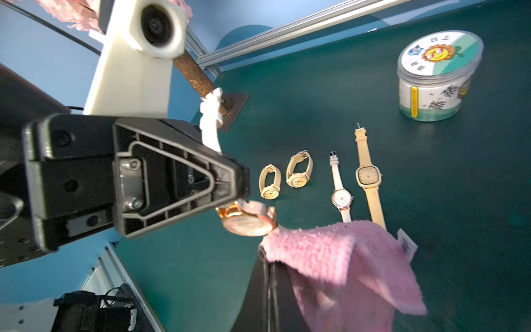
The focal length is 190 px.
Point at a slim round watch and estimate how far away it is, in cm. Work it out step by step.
Pixel: (296, 179)
Opposite edges: (294, 187), (305, 150)
Size in pixels = √((305 - 294)² + (187 - 150)²) = 39 px
Physical size ≈ 7.5 cm
Distance from the camera = focal length × physical size / size in pixels = 190 × 7.5 / 39 = 36.5 cm
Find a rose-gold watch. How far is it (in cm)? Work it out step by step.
Pixel: (238, 222)
Opposite edges: (218, 213), (276, 222)
Size in pixels = √((276 - 218)² + (222 - 213)²) = 59 px
Physical size ≈ 3.3 cm
Distance from the camera = focal length × physical size / size in pixels = 190 × 3.3 / 59 = 10.6 cm
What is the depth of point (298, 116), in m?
0.458
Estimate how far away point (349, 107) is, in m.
0.395
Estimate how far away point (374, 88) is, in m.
0.387
